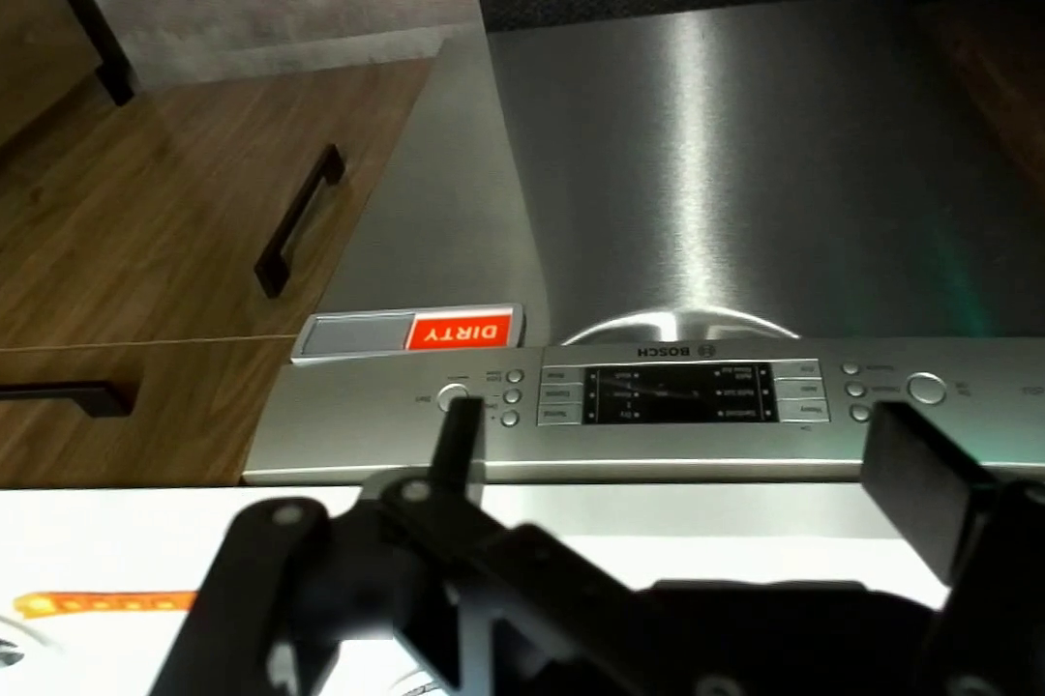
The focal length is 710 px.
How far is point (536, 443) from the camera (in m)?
0.45
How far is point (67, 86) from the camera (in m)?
0.99
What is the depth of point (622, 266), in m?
0.57
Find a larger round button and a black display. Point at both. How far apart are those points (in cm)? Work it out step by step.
Larger round button: at (928, 390), depth ≈ 43.0 cm
Black display: at (636, 392), depth ≈ 45.8 cm
Offset in the image plane ≈ 17.3 cm
Depth offset = 45.8 - 43.0 = 2.8 cm
Total distance = √(offset in the image plane² + depth offset²) = √(17.3² + 2.8²) = 17.5 cm
